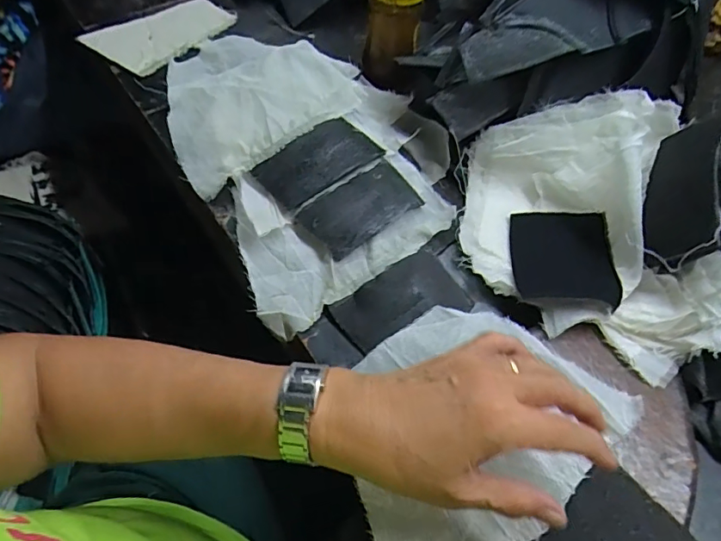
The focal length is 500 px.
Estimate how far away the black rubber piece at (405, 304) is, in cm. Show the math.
Edge pixels: (345, 335), (451, 276)
Actual size ≈ 10.0 cm
Size in the image = √((451 - 345)² + (335 - 276)²) = 121 px
Depth = focal length × actual size / size in the image = 500 × 10.0 / 121 = 41.3 cm
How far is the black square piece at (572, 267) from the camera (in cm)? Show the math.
Edge pixels: (510, 261), (613, 261)
Actual size ≈ 8.6 cm
Size in the image = 613 - 510 = 103 px
Depth = focal length × actual size / size in the image = 500 × 8.6 / 103 = 41.7 cm
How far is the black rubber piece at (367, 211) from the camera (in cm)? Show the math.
Edge pixels: (316, 238), (403, 178)
Actual size ≈ 9.5 cm
Size in the image = √((403 - 316)² + (238 - 178)²) = 106 px
Depth = focal length × actual size / size in the image = 500 × 9.5 / 106 = 44.8 cm
